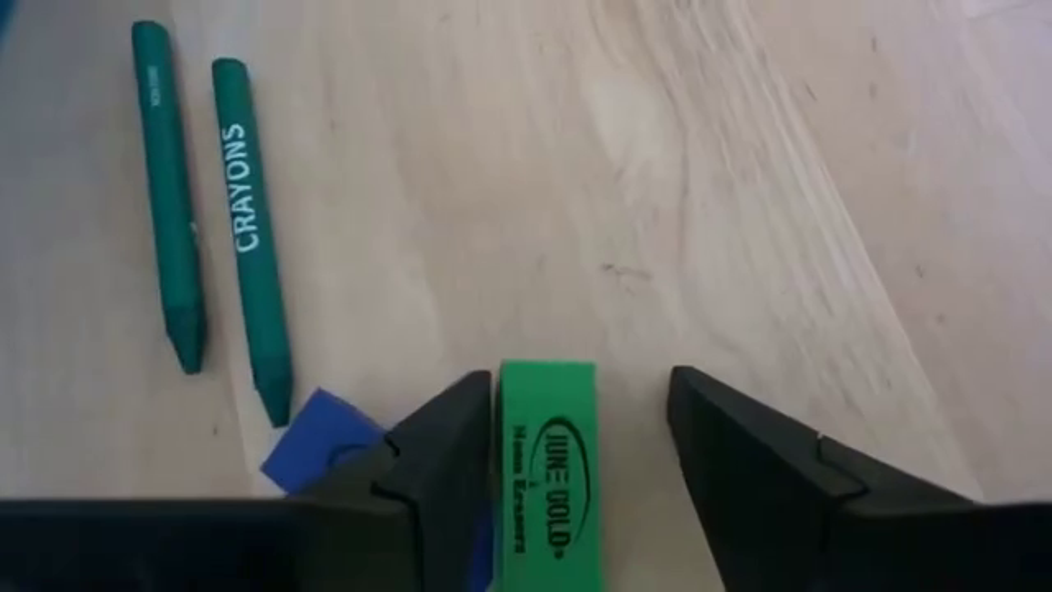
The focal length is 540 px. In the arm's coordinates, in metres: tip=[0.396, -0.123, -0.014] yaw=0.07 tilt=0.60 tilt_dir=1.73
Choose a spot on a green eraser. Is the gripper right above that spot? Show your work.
Green eraser: pixel (546, 469)
Where the gripper would land: (581, 389)
Error right in the image ~ -0.007 m
Error up in the image ~ -0.015 m
Image right, in the arm's axes = (cos(yaw), sin(yaw)) = (cos(0.07), sin(0.07)) = (0.998, 0.070)
Image up, in the arm's axes = (-sin(yaw), cos(yaw)) = (-0.070, 0.998)
Move = error right * image right + error up * image up = -0.007 * (0.998, 0.070) + (-0.015) * (-0.070, 0.998) = (-0.006, -0.015) m
Target = tip + move = (0.396, -0.123) + (-0.006, -0.015) = (0.390, -0.138) m
Length of the move = sqrt((-0.006)**2 + (-0.015)**2) = 0.016 m
Lined up (within 0.02 m)? 0.016 < 0.02, so yes
